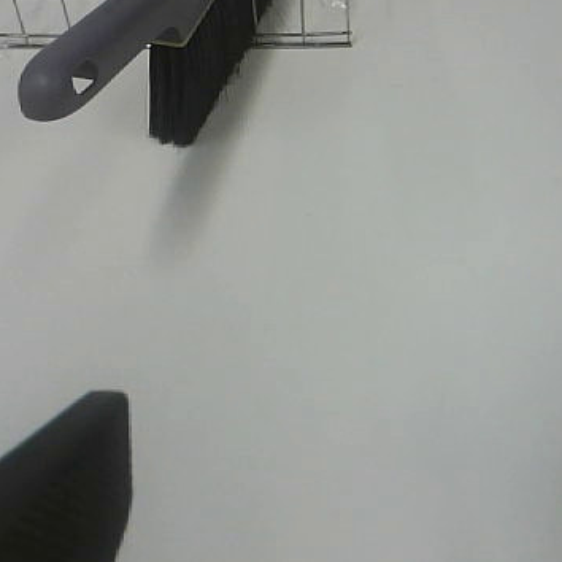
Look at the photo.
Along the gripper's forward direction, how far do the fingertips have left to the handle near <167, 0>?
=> Close to 39.0 cm.
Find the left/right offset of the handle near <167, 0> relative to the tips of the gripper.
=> 10.1 cm left, approximately.
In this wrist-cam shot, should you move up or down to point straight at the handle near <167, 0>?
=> Head up to aim at the handle near <167, 0>.
